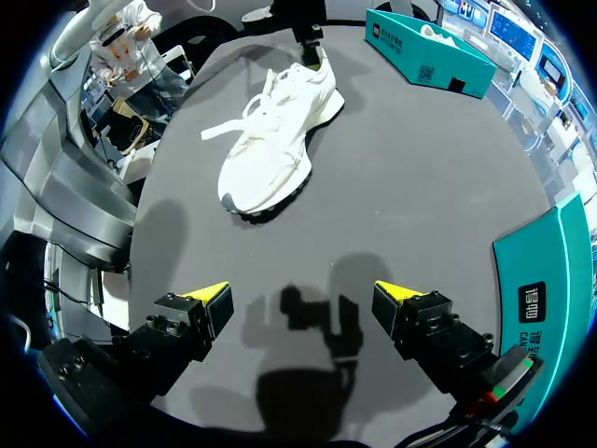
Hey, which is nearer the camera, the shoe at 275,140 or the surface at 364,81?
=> shoe at 275,140
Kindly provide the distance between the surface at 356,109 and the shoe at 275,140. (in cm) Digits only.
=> 19.6
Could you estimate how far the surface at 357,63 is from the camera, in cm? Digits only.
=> 40.0
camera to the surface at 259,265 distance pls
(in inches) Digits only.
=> 9.1
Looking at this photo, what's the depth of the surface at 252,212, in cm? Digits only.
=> 22.3
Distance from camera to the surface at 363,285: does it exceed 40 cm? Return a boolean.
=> false
